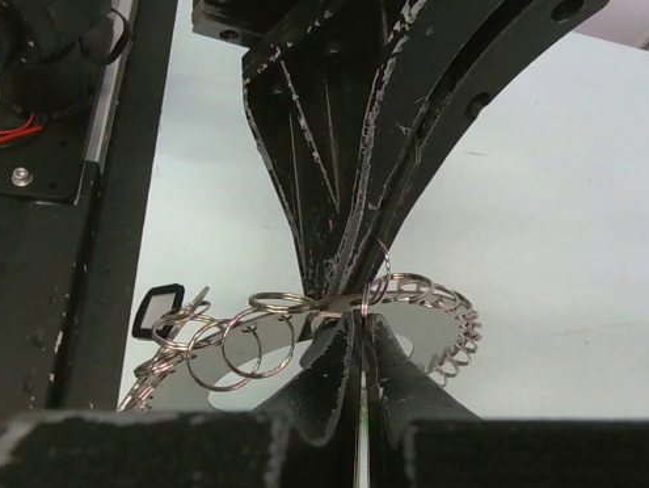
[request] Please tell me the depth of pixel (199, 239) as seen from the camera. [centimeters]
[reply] 42.3 cm
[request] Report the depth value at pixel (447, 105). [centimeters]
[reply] 14.9 cm
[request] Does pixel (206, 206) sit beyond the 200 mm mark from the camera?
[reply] yep
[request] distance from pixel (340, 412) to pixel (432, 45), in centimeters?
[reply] 9.8 cm
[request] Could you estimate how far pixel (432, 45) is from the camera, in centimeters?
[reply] 13.2 cm
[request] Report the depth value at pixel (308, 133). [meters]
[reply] 0.168 m
